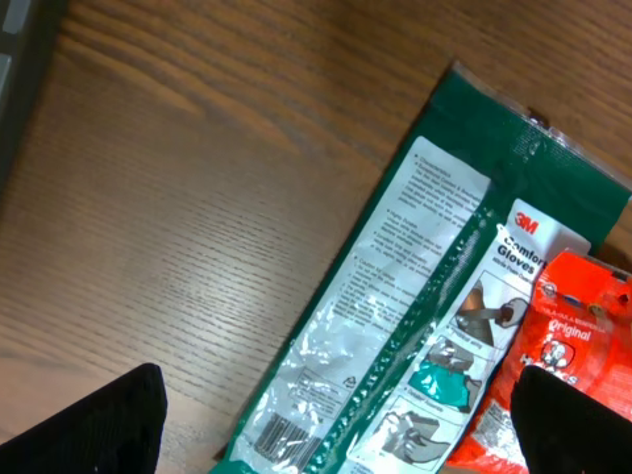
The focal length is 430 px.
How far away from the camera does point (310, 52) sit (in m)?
0.241

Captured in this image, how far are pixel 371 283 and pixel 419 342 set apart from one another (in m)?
0.048

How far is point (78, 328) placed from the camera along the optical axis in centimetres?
27.8

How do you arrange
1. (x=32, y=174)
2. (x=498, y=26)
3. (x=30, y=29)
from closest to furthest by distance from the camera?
(x=30, y=29) → (x=498, y=26) → (x=32, y=174)

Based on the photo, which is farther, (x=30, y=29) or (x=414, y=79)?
(x=414, y=79)

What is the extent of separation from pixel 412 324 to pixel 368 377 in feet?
0.146

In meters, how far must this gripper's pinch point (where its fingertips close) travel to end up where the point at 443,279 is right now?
0.174

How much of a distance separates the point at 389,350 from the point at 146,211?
171 mm

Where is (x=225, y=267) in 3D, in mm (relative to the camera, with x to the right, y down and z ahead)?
(-55, 19, 268)

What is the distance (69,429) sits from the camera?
6.7cm

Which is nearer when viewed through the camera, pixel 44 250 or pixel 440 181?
pixel 440 181

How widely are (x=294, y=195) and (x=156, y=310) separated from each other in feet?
0.376

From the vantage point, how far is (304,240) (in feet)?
0.864

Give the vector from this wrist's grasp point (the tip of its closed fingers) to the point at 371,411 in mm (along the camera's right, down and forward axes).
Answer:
(32, 78, 176)

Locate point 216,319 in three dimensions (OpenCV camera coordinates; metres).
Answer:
(-0.063, 0.052, 0.276)

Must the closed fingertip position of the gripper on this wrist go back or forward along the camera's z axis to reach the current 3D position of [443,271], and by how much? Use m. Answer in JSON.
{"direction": "forward", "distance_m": 0.157}

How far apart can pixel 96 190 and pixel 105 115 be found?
0.044 m

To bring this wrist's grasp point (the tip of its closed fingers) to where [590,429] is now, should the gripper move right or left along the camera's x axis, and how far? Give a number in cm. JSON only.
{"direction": "right", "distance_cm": 3.9}

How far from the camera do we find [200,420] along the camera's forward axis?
291mm

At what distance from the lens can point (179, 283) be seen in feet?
0.889

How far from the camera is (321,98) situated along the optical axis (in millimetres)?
246

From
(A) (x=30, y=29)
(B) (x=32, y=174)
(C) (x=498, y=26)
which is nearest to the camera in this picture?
(A) (x=30, y=29)

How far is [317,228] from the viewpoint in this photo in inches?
10.31

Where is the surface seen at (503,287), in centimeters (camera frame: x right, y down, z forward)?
(11.3, 3.0, 25.1)

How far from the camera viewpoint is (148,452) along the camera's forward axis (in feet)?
0.296

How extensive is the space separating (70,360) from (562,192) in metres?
0.328
